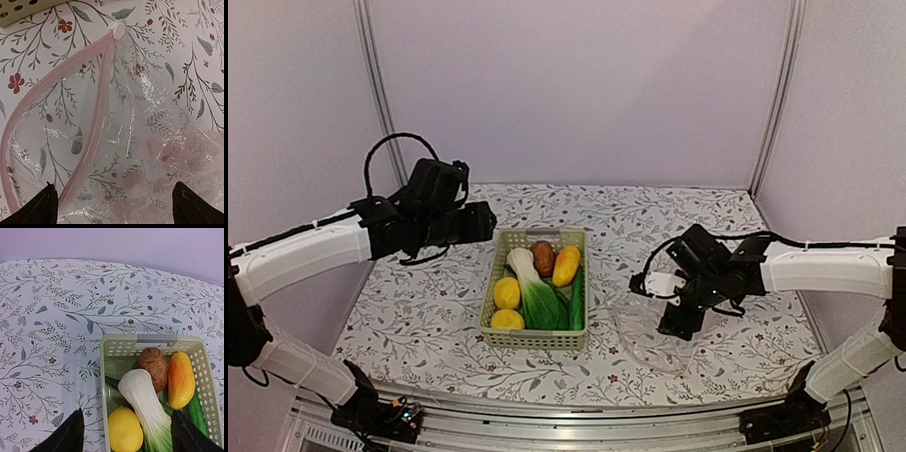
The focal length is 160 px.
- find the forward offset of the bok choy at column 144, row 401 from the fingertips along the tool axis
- Approximately 102 mm
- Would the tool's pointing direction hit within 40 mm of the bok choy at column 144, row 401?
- No
